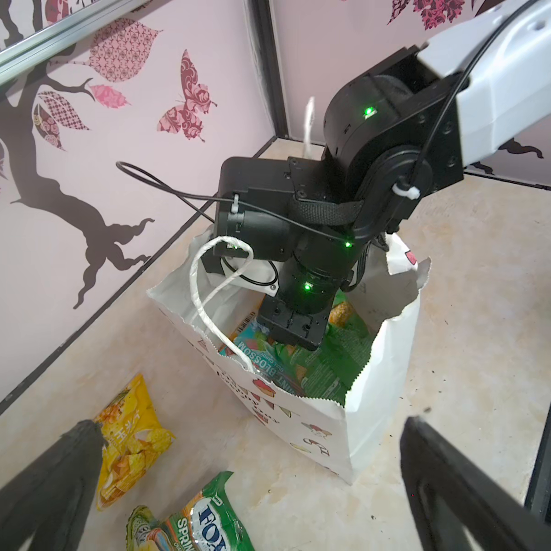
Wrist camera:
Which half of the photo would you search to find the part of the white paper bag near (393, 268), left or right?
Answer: right
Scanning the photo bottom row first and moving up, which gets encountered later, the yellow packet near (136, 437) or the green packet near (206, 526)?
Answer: the yellow packet
